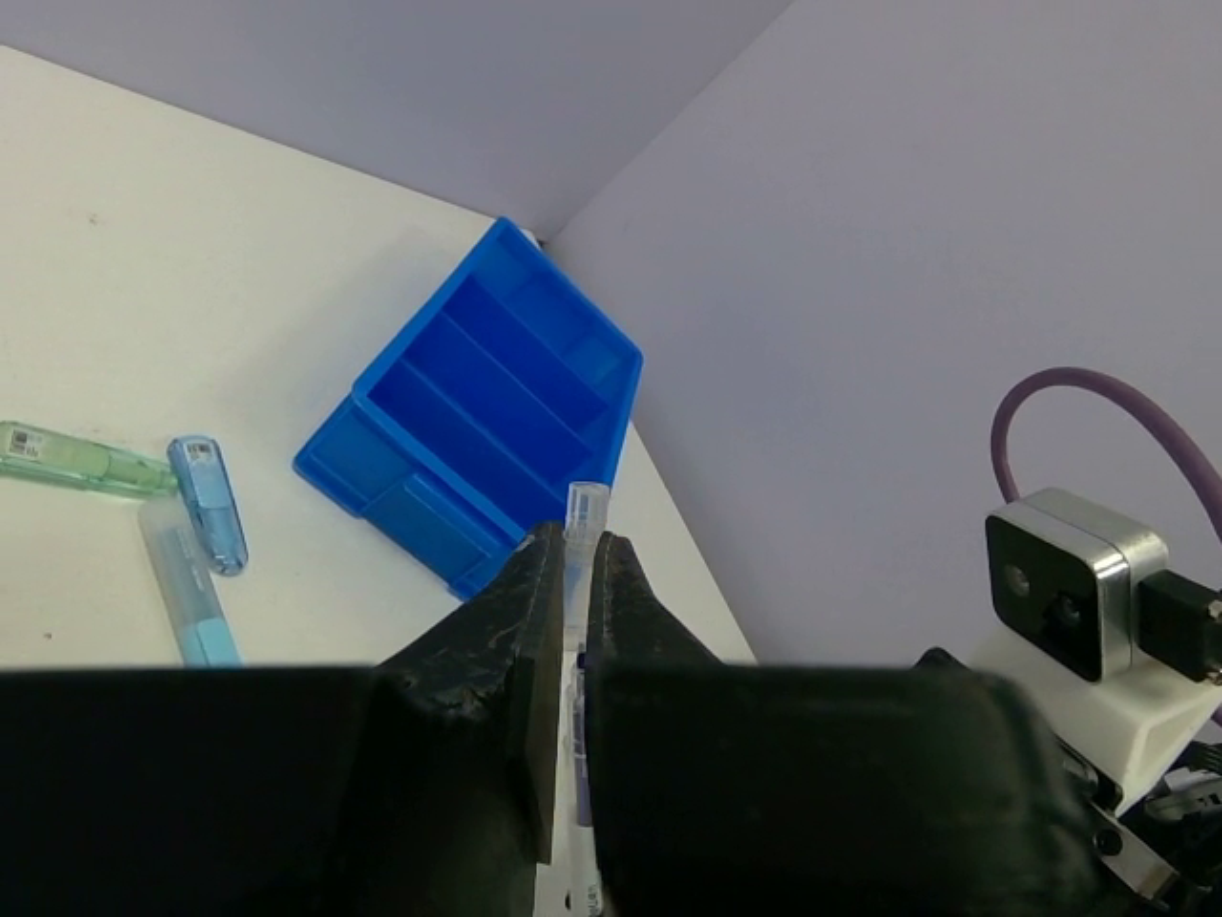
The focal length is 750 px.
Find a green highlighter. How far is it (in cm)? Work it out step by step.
Pixel: (35, 453)
Edges: (81, 488), (91, 442)
Size in pixels = √((91 − 81)² + (488 − 442)²) = 47 px
True size ≈ 2.4 cm
Distance from the camera = focal length × true size ÷ size in pixels = 750 × 2.4 ÷ 47 = 38.3 cm
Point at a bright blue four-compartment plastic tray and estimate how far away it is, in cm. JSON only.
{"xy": [493, 402], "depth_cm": 63.1}
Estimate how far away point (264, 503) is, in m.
0.454
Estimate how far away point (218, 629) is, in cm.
37.7
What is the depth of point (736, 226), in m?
0.834
